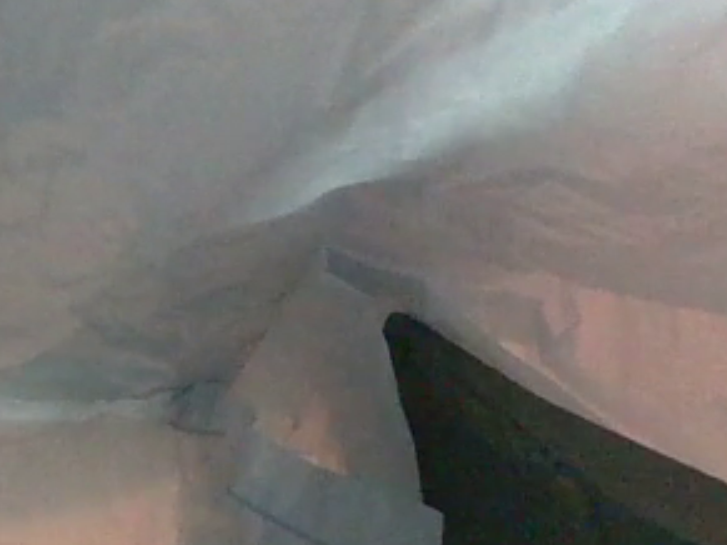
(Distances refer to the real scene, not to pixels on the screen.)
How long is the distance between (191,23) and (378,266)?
47 mm

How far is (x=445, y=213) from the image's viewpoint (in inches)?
5.67

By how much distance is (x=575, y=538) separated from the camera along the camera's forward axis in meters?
0.09

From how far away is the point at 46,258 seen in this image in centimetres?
13.1

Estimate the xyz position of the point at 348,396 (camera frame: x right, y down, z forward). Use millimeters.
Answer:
(-3, 16, 147)

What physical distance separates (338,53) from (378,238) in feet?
0.10

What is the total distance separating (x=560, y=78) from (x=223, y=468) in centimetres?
6.9

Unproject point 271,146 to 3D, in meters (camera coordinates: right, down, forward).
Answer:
(-0.011, -0.015, 0.127)

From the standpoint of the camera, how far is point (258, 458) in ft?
0.49

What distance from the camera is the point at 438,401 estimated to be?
0.415ft

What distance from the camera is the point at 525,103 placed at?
0.433ft

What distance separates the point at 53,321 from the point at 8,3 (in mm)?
47

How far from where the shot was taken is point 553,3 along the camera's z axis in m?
0.13

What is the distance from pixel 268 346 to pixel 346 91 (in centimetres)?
4.1

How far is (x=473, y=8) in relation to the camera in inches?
4.89

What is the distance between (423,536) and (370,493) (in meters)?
0.01

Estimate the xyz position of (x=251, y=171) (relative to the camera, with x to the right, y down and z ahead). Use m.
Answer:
(-0.014, -0.012, 0.129)

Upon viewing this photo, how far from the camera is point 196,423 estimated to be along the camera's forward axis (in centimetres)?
15.6
